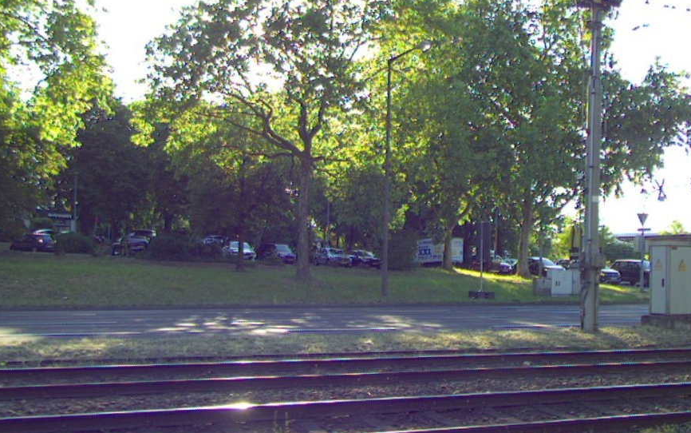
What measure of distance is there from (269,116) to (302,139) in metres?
4.34

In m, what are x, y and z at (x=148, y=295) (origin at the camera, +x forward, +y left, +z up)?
(28.76, 7.33, -2.81)

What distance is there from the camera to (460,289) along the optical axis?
1387 inches

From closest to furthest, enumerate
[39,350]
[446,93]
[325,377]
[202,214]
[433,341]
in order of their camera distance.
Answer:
[325,377] < [39,350] < [433,341] < [446,93] < [202,214]

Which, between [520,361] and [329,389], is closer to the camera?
[329,389]

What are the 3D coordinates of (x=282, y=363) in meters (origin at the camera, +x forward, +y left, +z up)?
(11.08, 0.91, -2.01)

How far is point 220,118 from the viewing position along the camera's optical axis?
36.9m

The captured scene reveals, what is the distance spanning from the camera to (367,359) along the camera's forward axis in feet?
38.1

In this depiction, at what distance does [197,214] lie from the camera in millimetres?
42280

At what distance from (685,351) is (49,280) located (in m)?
23.4

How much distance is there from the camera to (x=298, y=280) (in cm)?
3409

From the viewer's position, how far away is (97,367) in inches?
396

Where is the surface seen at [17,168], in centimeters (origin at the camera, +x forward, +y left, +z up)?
(3822, 1626, 226)

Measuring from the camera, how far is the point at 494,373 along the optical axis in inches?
420

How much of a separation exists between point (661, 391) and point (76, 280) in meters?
24.9

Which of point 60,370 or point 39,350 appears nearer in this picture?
point 60,370

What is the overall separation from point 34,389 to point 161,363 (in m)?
2.24

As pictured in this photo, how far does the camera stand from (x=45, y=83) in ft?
96.4

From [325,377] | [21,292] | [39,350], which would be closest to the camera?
[325,377]

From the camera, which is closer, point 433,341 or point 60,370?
point 60,370

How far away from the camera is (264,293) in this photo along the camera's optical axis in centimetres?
3062

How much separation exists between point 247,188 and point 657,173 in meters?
23.0

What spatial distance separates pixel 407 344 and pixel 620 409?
4.92 m
